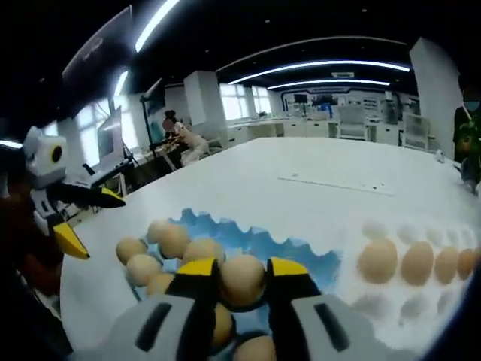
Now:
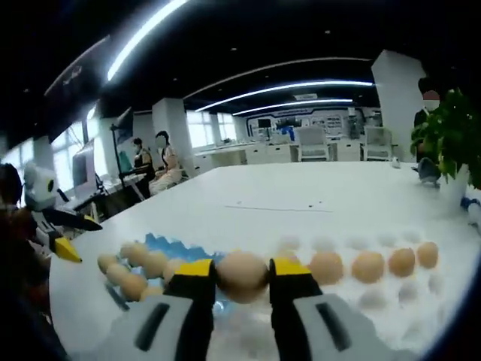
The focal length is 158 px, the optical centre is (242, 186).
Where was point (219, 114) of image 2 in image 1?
[253, 87]
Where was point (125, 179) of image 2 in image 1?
[156, 150]
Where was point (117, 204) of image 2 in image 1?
[147, 175]
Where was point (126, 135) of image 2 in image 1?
[157, 107]
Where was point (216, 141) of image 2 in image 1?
[251, 114]
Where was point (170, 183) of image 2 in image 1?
[202, 154]
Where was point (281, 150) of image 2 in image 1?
[320, 126]
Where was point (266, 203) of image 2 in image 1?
[326, 178]
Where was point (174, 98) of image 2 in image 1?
[207, 71]
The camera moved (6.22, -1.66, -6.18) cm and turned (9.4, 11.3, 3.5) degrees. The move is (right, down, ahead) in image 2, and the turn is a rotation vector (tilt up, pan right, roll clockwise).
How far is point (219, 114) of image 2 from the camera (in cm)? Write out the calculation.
In image 1: (253, 87)
Lens distortion: too large to triangulate
Estimated depth ~ 567.0 cm
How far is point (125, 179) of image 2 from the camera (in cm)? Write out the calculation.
In image 1: (156, 150)
Lens distortion: too large to triangulate
Estimated depth ~ 159.6 cm
